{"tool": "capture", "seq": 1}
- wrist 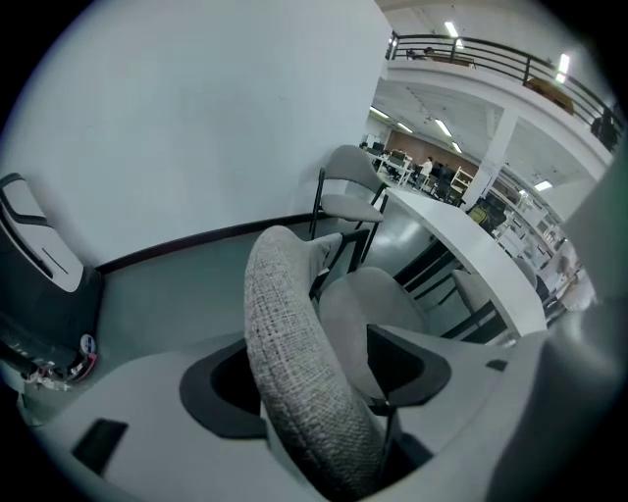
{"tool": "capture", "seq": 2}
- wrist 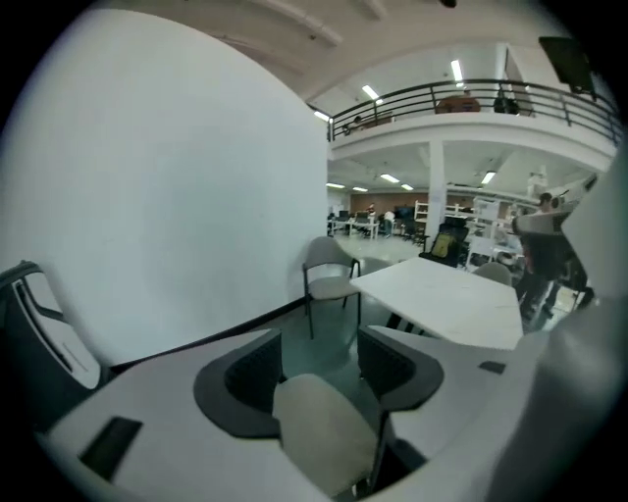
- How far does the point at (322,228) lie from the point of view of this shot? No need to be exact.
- 1617 millimetres
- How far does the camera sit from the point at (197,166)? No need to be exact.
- 719 millimetres
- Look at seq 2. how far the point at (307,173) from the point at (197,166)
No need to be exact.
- 937 millimetres
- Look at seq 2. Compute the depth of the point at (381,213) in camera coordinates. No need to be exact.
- 5497 millimetres
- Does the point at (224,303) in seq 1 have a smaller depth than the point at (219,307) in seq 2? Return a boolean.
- true
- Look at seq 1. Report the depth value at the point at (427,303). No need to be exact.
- 1068 millimetres
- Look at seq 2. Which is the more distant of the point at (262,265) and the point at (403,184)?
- the point at (403,184)
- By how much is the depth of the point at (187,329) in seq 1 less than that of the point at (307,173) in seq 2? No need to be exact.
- 734 millimetres
